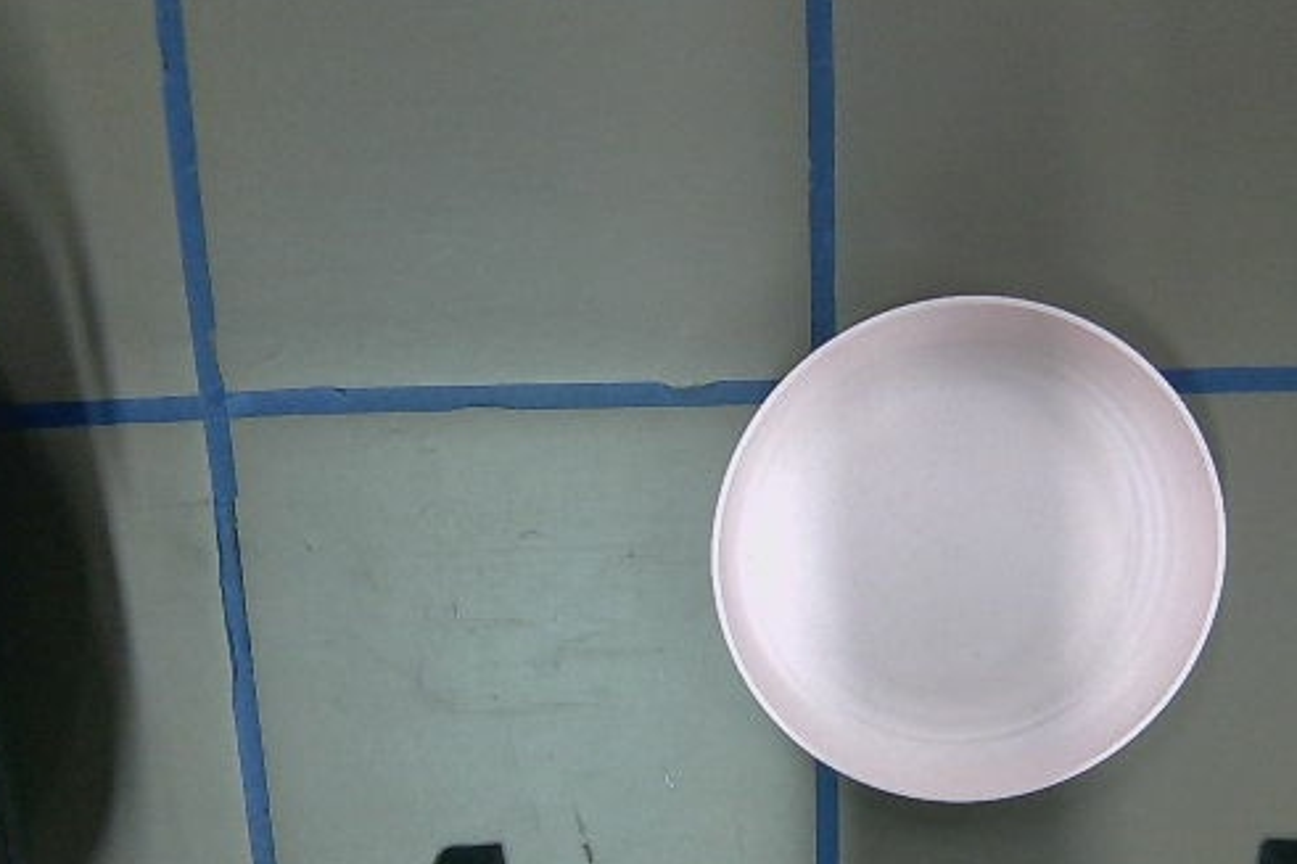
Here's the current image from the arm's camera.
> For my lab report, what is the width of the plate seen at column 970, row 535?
~19.4 centimeters
